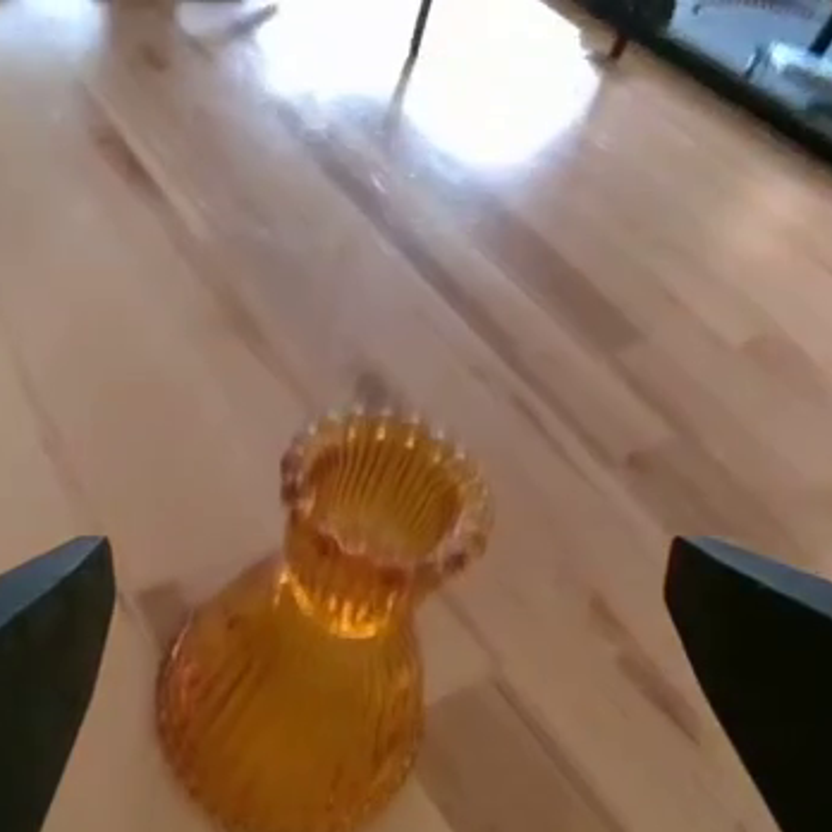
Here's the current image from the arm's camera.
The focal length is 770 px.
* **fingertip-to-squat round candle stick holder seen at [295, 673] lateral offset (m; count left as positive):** 0.018
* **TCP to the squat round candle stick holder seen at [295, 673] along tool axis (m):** 0.029
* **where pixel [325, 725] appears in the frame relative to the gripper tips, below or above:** below
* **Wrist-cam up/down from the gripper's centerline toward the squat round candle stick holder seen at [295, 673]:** down
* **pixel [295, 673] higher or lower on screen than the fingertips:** lower
